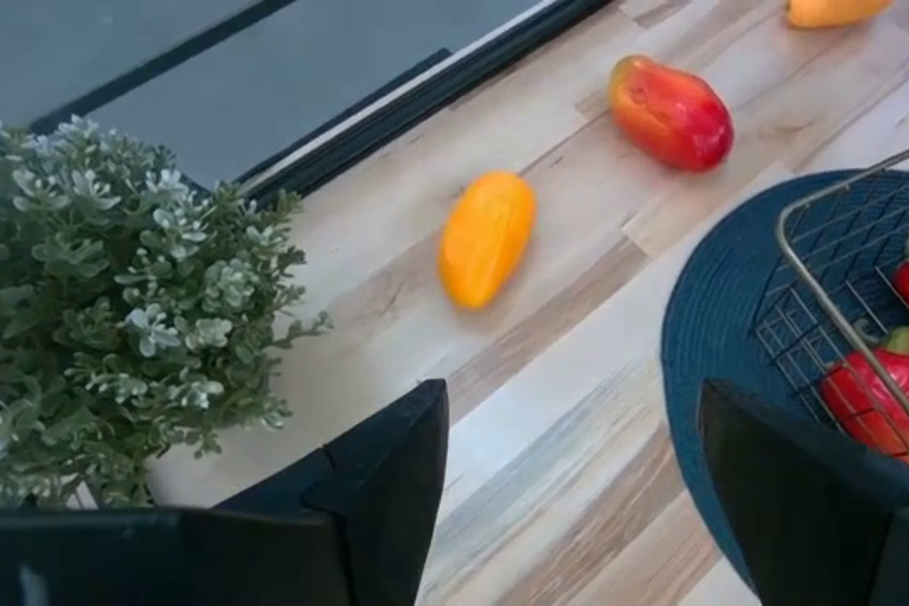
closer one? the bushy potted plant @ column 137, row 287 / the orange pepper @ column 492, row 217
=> the bushy potted plant
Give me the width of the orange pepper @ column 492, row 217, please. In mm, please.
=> 58 millimetres
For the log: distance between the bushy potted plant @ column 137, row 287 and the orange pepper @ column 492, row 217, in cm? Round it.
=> 22 centimetres
